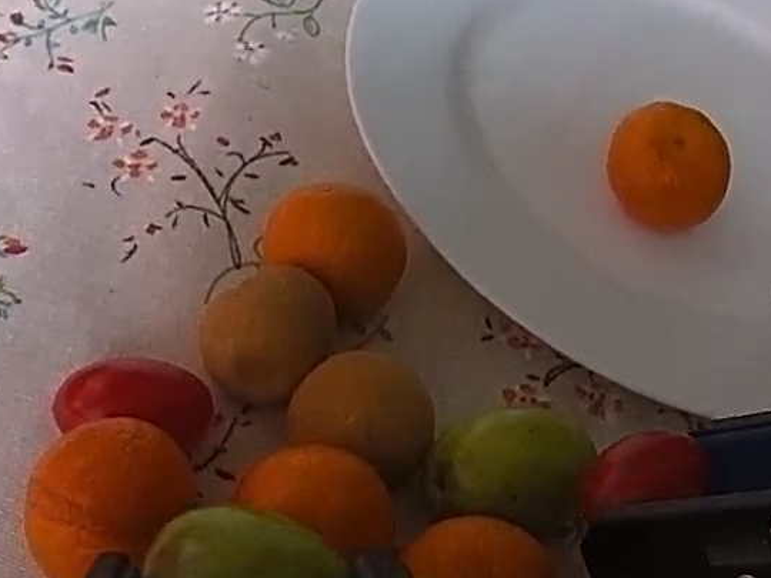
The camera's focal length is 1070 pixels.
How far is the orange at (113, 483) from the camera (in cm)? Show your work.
True size ≈ 3.2 cm
Opposite edges: (36, 564), (163, 431)
Size in the image = √((163 − 36)² + (564 − 431)²) = 184 px
Depth = focal length × true size / size in the image = 1070 × 3.2 / 184 = 18.6 cm
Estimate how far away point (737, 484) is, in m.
0.182
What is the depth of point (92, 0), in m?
0.303
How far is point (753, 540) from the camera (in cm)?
14.2
